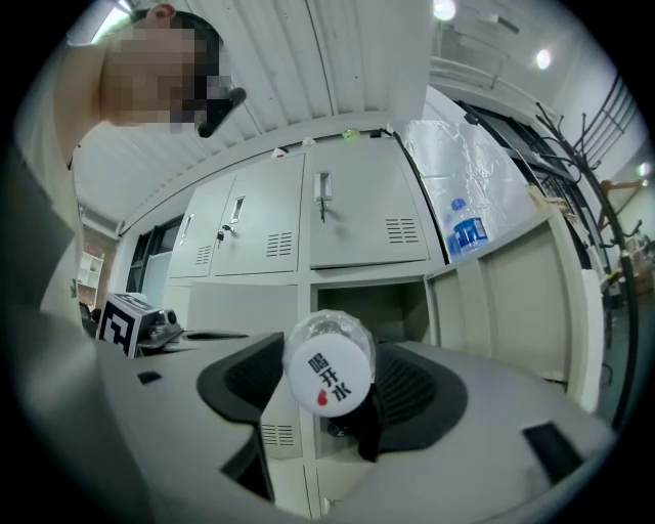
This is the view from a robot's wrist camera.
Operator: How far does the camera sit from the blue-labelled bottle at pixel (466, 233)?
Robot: Seen from the camera, the blue-labelled bottle at pixel (466, 233) lies at a depth of 24.0 cm.
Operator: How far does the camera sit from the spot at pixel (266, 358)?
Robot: Seen from the camera, the spot at pixel (266, 358) lies at a depth of 7.1 cm.
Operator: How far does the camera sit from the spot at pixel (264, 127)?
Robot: Seen from the camera, the spot at pixel (264, 127) lies at a depth of 115.7 cm.
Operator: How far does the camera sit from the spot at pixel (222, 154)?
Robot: Seen from the camera, the spot at pixel (222, 154) lies at a depth of 129.7 cm.
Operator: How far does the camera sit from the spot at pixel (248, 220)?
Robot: Seen from the camera, the spot at pixel (248, 220) lies at a depth of 42.1 cm.
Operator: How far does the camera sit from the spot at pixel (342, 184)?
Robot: Seen from the camera, the spot at pixel (342, 184) lies at a depth of 37.2 cm.
